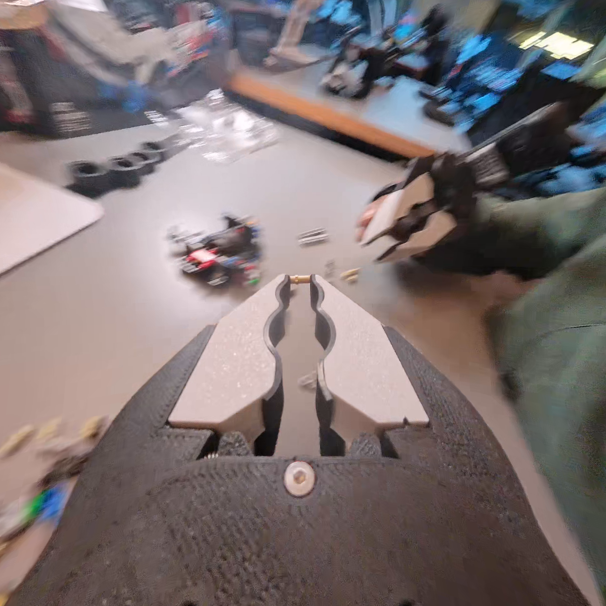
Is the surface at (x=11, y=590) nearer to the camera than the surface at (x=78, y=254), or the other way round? the surface at (x=11, y=590)
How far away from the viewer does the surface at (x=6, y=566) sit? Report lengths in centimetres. 13.1 cm
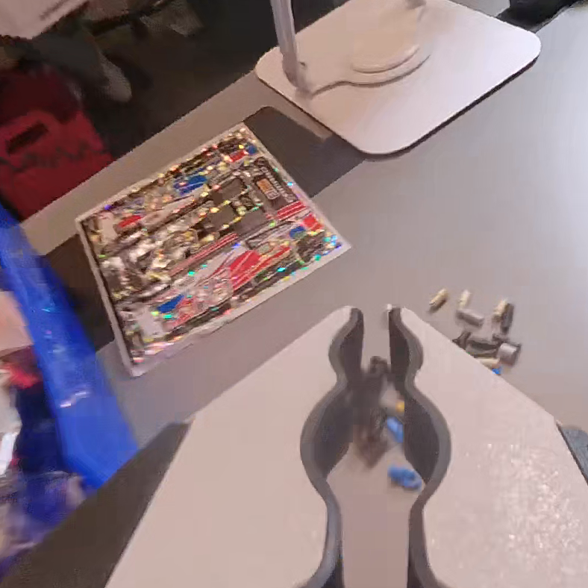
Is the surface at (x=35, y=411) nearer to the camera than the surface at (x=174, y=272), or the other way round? the surface at (x=35, y=411)
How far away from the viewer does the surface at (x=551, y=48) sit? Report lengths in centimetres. 46.3 cm
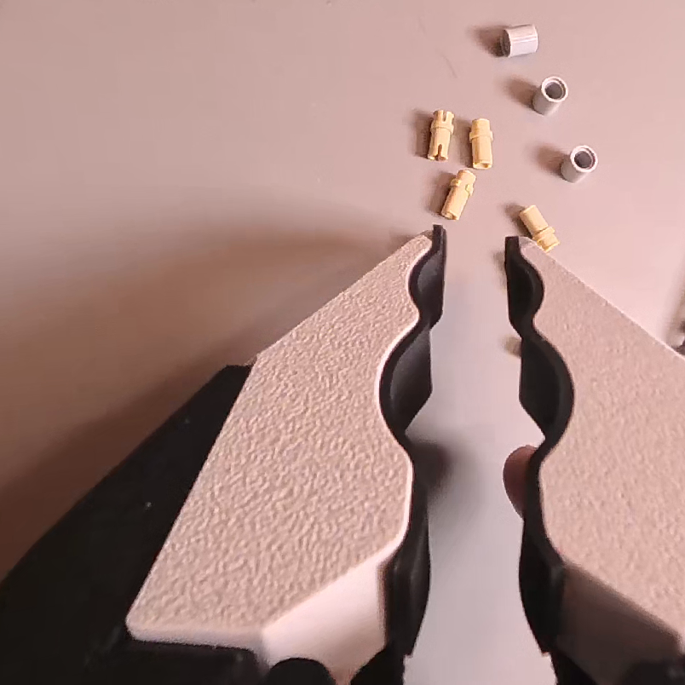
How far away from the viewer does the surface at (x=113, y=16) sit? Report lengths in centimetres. 17.3 cm
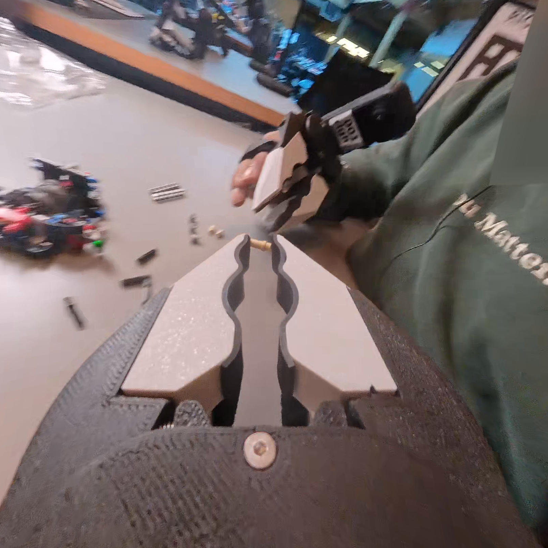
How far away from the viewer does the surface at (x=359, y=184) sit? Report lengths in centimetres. 45.4 cm
